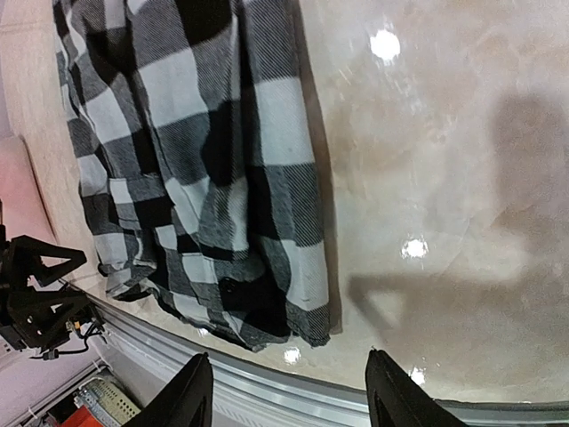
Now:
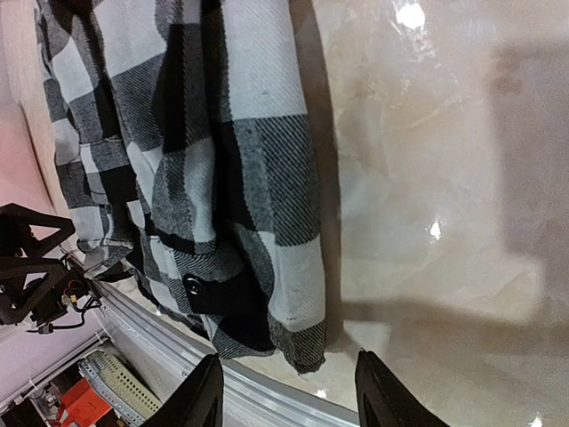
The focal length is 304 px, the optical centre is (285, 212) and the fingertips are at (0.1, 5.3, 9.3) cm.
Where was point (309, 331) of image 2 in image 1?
[318, 310]
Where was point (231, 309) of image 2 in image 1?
[255, 304]
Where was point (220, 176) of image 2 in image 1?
[250, 204]
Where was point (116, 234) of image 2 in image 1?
[145, 255]
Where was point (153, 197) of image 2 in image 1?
[200, 220]
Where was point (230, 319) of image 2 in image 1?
[254, 314]
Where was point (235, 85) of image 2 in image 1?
[267, 143]
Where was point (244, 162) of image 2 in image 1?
[273, 193]
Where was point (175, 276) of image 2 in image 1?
[212, 280]
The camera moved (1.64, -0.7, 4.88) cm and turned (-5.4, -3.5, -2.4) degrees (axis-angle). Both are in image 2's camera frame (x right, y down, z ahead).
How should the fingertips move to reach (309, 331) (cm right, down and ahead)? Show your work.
Same point in image 1: (318, 310)
Lens distortion: small
Corrected for the turn = (318, 310) rotated by (5.4, 3.5, 2.4) degrees = (332, 282)
Shift in y = 282 - 331 = -49 px
Pixels from centre = 282 - 212 = 70 px
Depth = (focal length * move down - pixels from centre * move ahead) / shift = (304 * (-0.7) - 70 * 4.88) / (-49) = (-212.8 - 341.6) / (-49) = -554.4 / (-49) = 11.3 cm
Right of the camera: about 0.9 cm
Down from the camera: about 4.7 cm
From the fingertips = (right, down, depth) - fingertips = (0.9, 4.7, 11.3) - (0.1, 5.3, 9.3) = (0.8, -0.6, 2.0) cm
Between the fingers? no
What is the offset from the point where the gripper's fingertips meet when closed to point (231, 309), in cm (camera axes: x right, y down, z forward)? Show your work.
Same point in image 1: (255, 304)
Lens distortion: small
Corrected for the turn = (255, 304) rotated by (5.4, 3.5, 2.4) degrees = (271, 272)
Shift in x = 271 - 231 = 40 px
Pixels from centre = 271 - 285 = -14 px
Depth = (focal length * move right - pixels from centre * move ahead) / shift = (304 * 1.64 - (-14) * 4.88) / 40 = (498.56 - (-68.32)) / 40 = 566.88 / 40 = 14.2 cm
Right of the camera: about -2.7 cm
Down from the camera: about 4.7 cm
From the fingertips = (right, down, depth) - fingertips = (-2.7, 4.7, 14.2) - (0.1, 5.3, 9.3) = (-2.8, -0.6, 4.9) cm
Between the fingers? no
